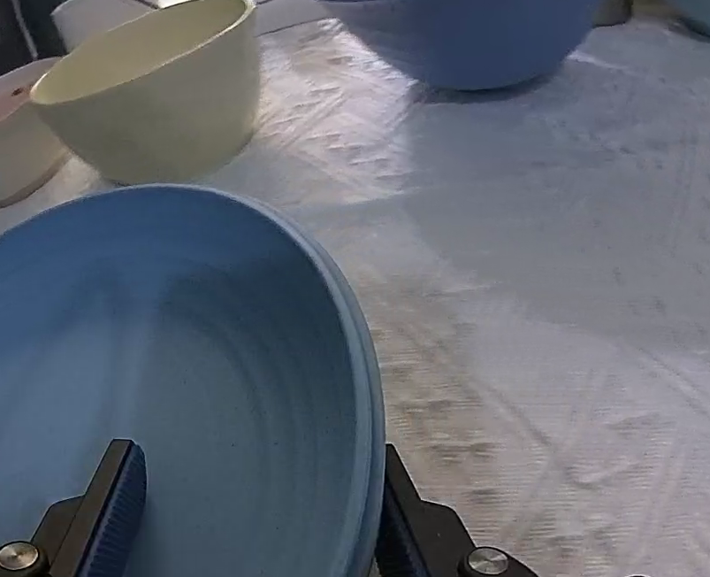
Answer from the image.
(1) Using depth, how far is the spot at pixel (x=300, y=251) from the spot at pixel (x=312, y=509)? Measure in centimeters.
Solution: 5.9 centimeters
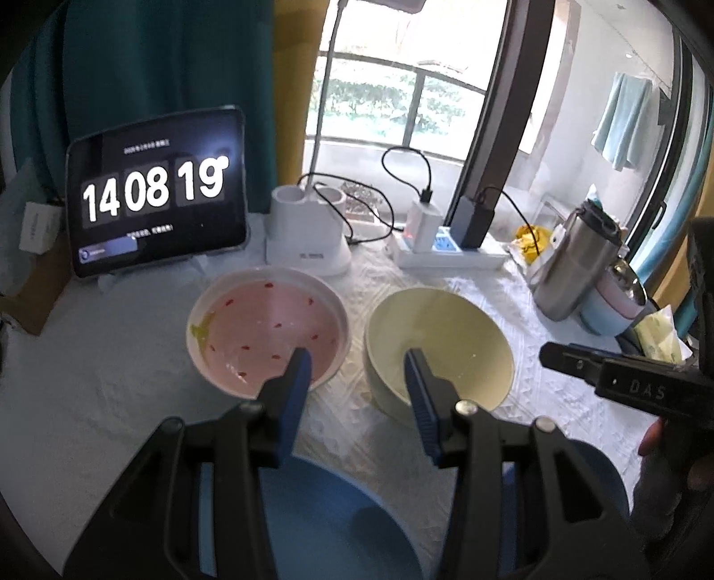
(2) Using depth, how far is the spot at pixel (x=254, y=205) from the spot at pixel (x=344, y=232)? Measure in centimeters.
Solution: 13.4 centimeters
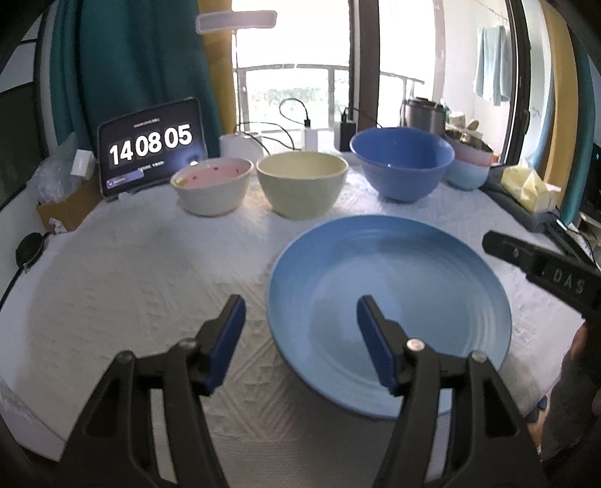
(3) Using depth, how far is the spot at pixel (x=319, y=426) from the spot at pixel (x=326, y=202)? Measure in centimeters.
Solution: 23.6 centimeters
